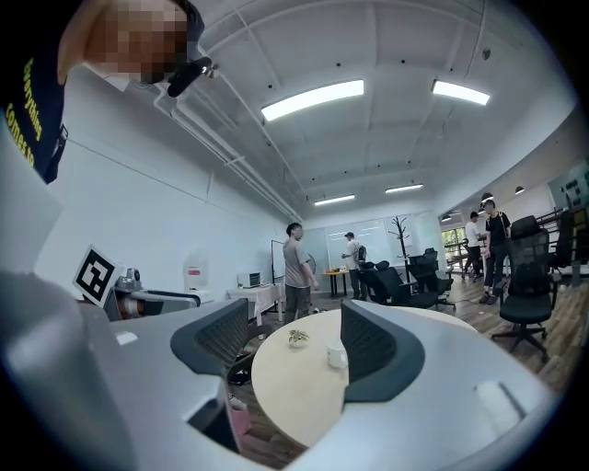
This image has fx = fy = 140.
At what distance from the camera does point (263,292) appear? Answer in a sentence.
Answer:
Point (263,292) sits 2.077 m from the camera.
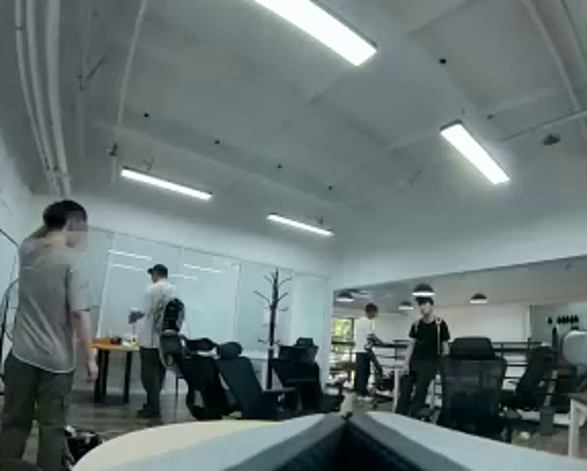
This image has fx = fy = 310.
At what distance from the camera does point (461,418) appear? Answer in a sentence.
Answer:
Point (461,418) sits 1.806 m from the camera.
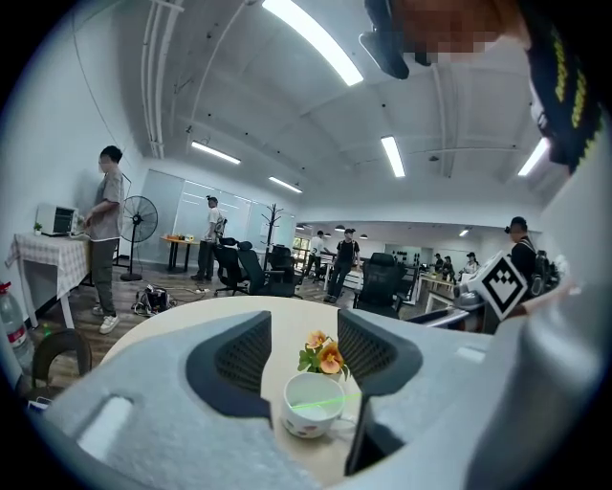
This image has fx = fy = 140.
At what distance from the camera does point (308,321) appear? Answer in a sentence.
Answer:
Point (308,321) sits 0.626 m from the camera.
